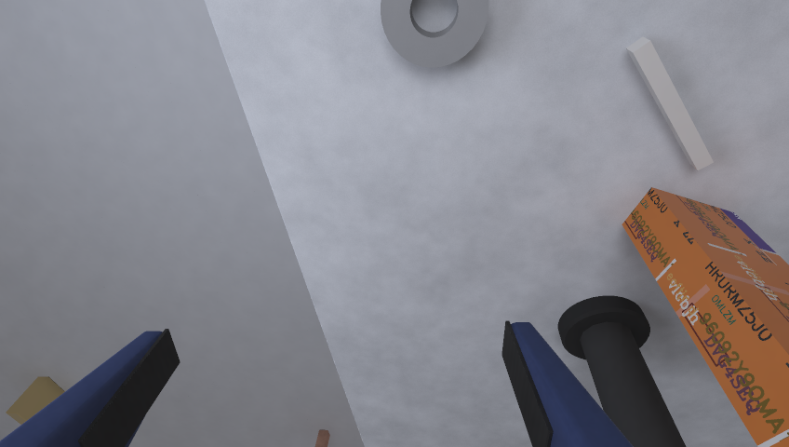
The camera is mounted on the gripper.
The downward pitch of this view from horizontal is 53 degrees.
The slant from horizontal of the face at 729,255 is 90 degrees.
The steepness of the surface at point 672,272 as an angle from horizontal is 90 degrees.
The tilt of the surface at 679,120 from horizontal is 0 degrees.
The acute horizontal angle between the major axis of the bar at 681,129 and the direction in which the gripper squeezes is 49 degrees.
